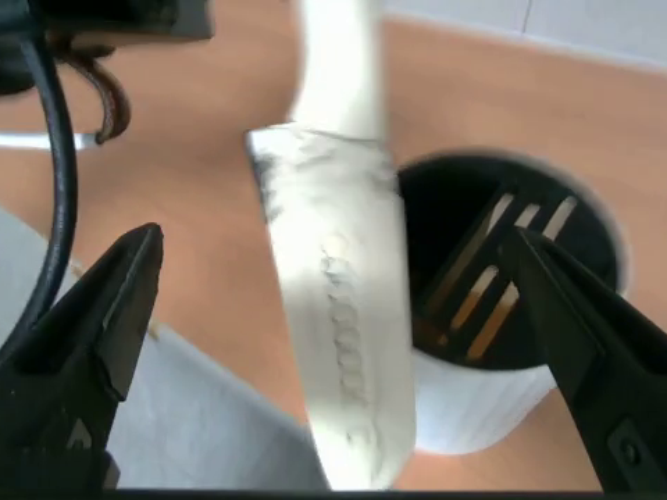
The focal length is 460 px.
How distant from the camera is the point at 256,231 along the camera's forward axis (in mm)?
558

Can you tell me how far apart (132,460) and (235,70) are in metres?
1.07

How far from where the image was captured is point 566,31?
60.4 cm

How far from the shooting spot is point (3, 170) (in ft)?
2.34

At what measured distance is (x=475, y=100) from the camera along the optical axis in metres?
0.65

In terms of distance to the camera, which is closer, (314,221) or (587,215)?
(314,221)

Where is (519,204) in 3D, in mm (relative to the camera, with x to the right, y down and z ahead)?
(113, -27, 285)

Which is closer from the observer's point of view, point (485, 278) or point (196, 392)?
point (485, 278)

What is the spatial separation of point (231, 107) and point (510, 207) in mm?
550

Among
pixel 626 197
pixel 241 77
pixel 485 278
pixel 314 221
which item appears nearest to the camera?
pixel 314 221

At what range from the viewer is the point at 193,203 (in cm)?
60.2

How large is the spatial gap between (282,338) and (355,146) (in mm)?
364

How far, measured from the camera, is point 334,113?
5.02 inches

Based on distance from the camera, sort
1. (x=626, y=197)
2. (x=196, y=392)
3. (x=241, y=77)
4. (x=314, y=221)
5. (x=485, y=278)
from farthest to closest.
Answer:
(x=196, y=392) → (x=241, y=77) → (x=626, y=197) → (x=485, y=278) → (x=314, y=221)

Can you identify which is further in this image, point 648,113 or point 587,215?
point 648,113

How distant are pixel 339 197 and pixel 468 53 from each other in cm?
66.9

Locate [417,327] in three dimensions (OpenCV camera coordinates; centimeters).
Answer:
(4.6, 4.2, 25.3)

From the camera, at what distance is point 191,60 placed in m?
0.82

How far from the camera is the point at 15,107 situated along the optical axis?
0.80 metres

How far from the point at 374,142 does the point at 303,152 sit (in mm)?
20

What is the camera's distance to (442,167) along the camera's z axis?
298 millimetres

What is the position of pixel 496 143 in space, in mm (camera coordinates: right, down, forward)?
(207, -135, 594)

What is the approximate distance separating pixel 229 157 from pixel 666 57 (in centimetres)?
55.7
